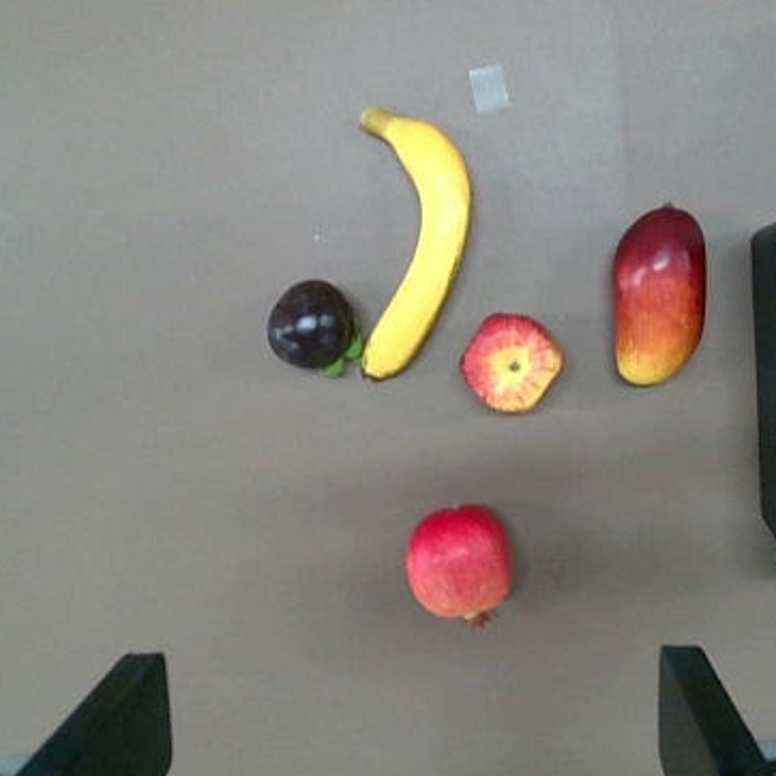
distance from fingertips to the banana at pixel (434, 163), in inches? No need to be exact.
18
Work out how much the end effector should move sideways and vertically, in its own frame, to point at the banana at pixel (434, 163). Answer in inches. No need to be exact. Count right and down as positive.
(-1, -6)
